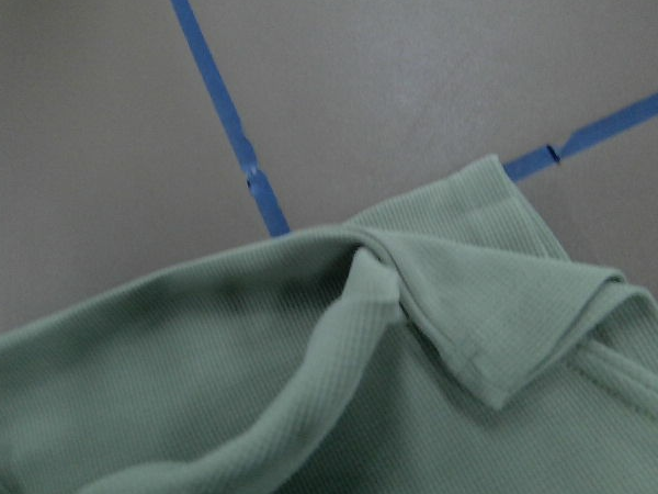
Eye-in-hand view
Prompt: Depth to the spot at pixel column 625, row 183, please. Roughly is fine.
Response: 21 cm.

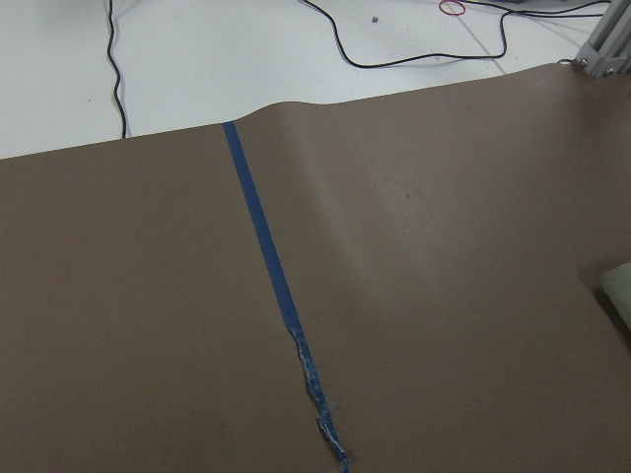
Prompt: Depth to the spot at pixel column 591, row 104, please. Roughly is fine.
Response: 45 cm.

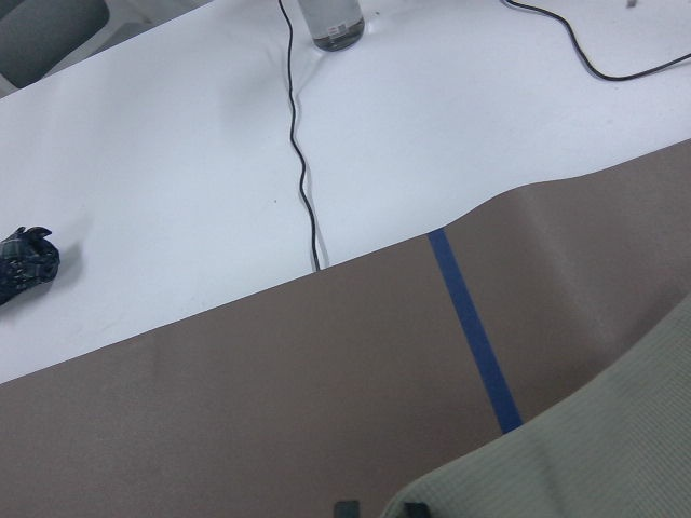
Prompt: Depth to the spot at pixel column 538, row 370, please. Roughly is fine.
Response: 24 cm.

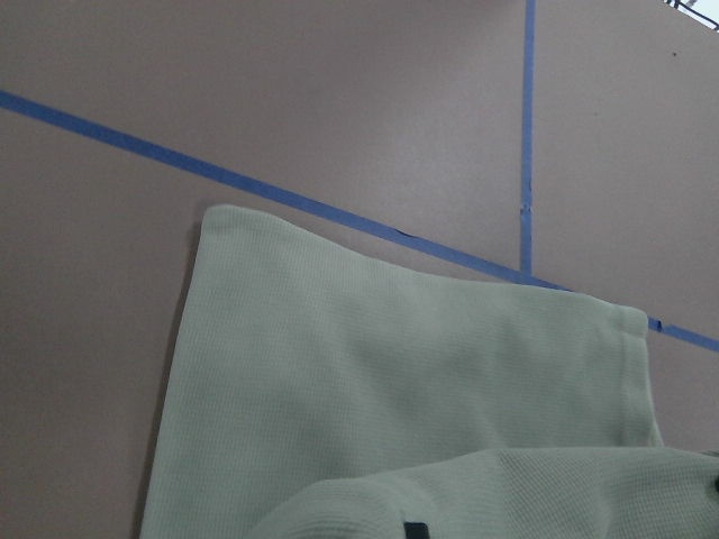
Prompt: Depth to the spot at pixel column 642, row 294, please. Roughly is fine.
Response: 41 cm.

